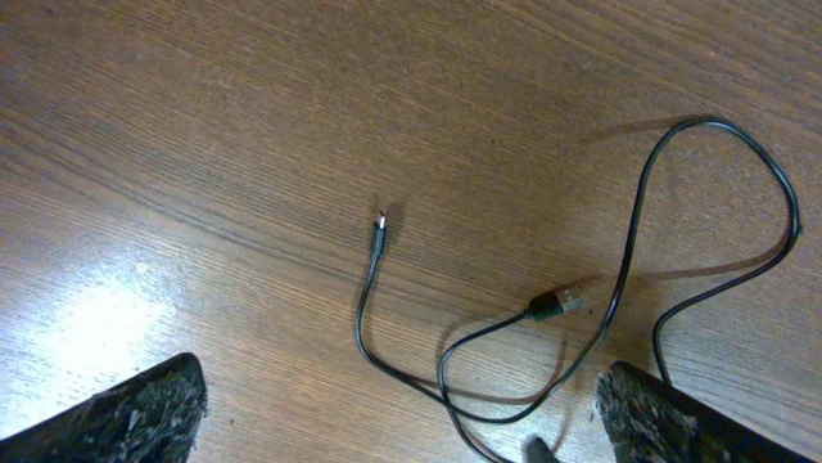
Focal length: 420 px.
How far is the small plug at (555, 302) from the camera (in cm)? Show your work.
Actual span: about 3.4 cm
Opposite edges: (525, 313), (580, 294)
Span in pixels = sqrt((580 - 525)^2 + (313 - 294)^2) = 58 px
Depth = focal length * actual span / span in pixels = 420 * 3.4 / 58 = 24.6 cm
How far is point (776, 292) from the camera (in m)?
0.24
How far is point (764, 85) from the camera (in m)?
0.21
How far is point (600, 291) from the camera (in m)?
0.24
